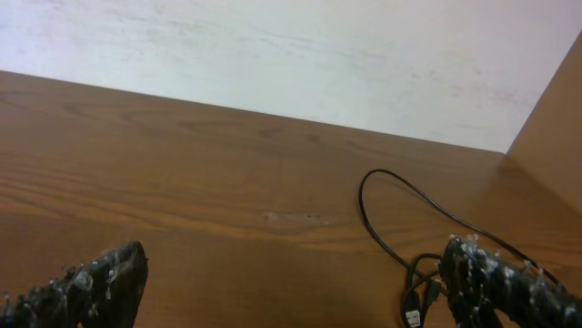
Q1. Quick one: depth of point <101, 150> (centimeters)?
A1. Point <101, 150> is at a depth of 40.6 centimeters.

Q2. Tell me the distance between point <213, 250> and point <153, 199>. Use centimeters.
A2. The 3D distance between point <213, 250> and point <153, 199> comes to 10.5 centimeters.

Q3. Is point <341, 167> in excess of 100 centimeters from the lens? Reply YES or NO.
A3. NO

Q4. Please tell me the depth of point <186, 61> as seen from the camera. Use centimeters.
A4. Point <186, 61> sits 55.7 centimeters from the camera.

